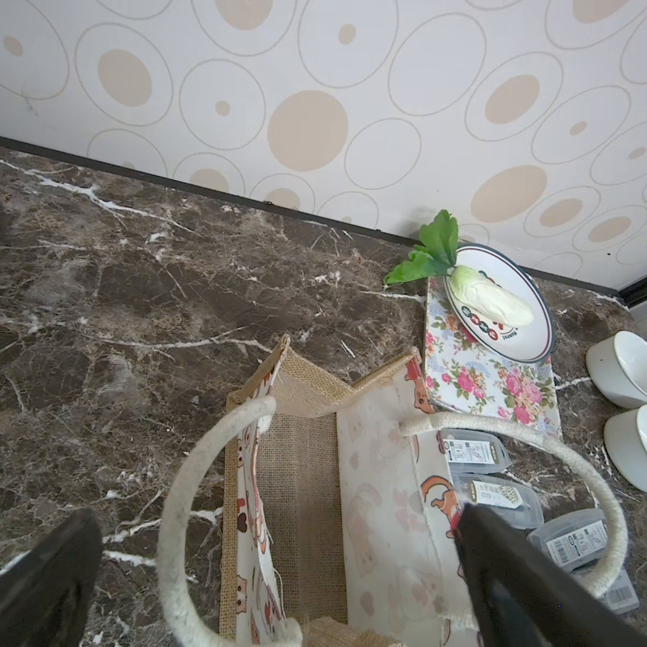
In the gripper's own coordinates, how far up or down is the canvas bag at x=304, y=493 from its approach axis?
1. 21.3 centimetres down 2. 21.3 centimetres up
1.
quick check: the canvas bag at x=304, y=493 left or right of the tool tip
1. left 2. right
2.
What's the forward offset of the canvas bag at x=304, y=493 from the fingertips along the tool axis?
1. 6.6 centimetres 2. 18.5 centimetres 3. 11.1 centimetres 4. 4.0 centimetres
2.
